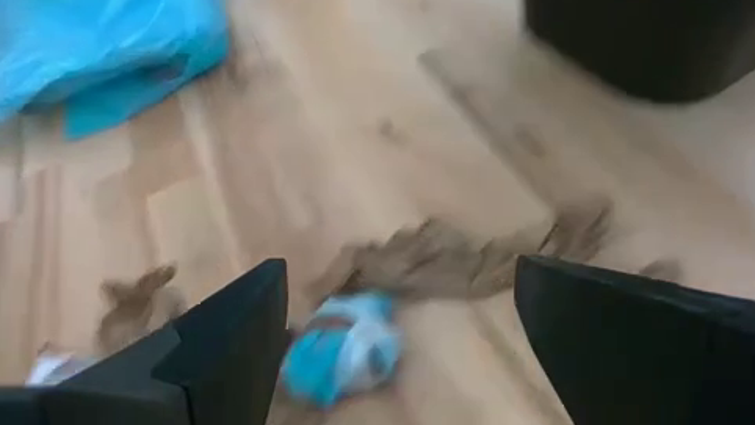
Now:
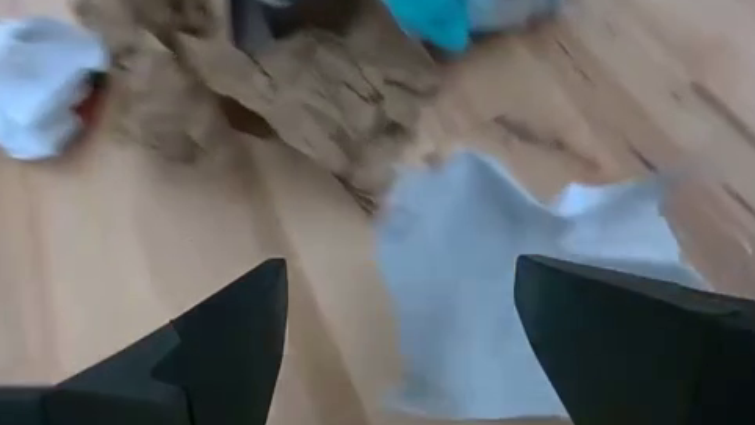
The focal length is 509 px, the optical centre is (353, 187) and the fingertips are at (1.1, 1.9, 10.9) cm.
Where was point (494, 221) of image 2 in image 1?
out of view
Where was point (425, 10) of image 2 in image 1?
[308, 387]
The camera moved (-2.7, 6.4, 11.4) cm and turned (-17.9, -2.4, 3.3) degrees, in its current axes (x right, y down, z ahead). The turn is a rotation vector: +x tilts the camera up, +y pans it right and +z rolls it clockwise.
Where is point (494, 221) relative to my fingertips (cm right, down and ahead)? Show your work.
Match in image 1: out of view, so can't triangulate
Depth by eye ≈ 13.3 cm
Right of the camera = (x - centre x) · depth / focal length = (494 - 353) · 13.3 / 509 = 3.7 cm
Down from the camera = (y - centre y) · depth / focal length = (221 - 187) · 13.3 / 509 = 0.9 cm
Offset = (right, down, depth) - fingertips = (3.7, 0.9, 13.3) - (1.1, 1.9, 10.9) = (2.6, -1.0, 2.4) cm
Between the fingers? no
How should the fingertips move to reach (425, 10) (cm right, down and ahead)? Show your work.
Match in image 1: (308, 387)
Lens distortion: small
Without the rotation = (308, 387) rotated by (17.9, 2.4, -3.3) degrees = (338, 220)
Disparity in y = 220 - 10 = 210 px
Pixels from centre = 220 - 187 = 33 px
Depth = (focal length · move down - pixels from centre · move ahead) / disparity = (509 · 6.4 - 33 · 11.4) / 210 = (3257.6 - 376.2) / 210 = 2881.4 / 210 = 13.7 cm
Right of the camera = (x - centre x) · depth / focal length = (425 - 353) · 13.7 / 509 = 1.9 cm
Down from the camera = (y - centre y) · depth / focal length = (10 - 187) · 13.7 / 509 = -4.8 cm
Offset = (right, down, depth) - fingertips = (1.9, -4.8, 13.7) - (1.1, 1.9, 10.9) = (0.8, -6.7, 2.8) cm
Between the fingers? no
